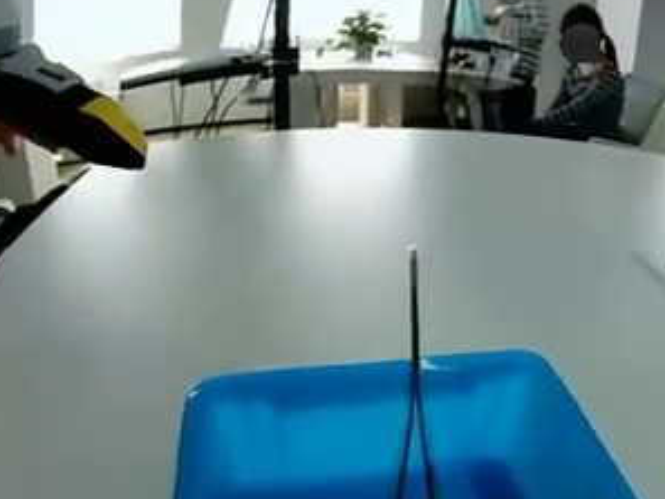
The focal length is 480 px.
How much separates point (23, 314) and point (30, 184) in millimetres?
3223

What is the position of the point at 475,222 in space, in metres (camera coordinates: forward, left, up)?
(0.392, -0.121, 0.025)

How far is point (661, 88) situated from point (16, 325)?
2.320 m

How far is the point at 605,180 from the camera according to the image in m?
0.547

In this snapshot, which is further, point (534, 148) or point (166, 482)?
point (534, 148)

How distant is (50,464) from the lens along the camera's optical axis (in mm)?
171

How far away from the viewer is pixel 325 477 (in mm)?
158

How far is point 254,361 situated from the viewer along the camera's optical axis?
0.233 metres

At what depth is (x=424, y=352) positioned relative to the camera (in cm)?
23.5

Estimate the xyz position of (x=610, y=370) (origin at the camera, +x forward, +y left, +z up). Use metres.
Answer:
(0.215, -0.147, -0.061)

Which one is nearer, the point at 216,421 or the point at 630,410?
the point at 216,421

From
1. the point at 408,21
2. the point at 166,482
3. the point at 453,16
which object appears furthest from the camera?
the point at 408,21

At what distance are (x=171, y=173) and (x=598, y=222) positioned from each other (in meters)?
0.476

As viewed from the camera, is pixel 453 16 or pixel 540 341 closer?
pixel 540 341

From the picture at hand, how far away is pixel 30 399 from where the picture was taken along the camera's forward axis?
0.207 meters

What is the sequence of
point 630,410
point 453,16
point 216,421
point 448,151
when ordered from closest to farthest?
1. point 216,421
2. point 630,410
3. point 448,151
4. point 453,16

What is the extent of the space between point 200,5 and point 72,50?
1.312 meters

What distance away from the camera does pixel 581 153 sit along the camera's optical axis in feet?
2.239

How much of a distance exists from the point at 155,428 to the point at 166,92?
4485mm

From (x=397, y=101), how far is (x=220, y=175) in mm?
2622

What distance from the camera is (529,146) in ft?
2.267

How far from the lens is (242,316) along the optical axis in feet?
0.888

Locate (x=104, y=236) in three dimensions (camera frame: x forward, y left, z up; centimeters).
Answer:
(38.9, 20.4, 1.9)
